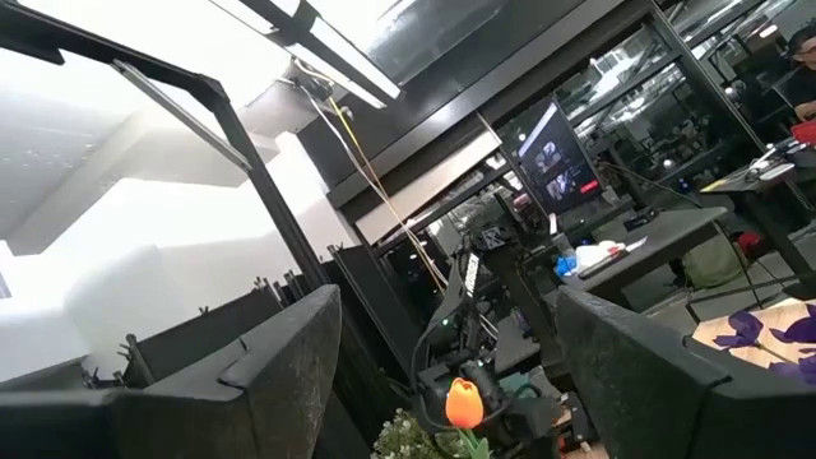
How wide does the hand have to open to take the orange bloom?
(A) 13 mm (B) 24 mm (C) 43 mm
(C) 43 mm
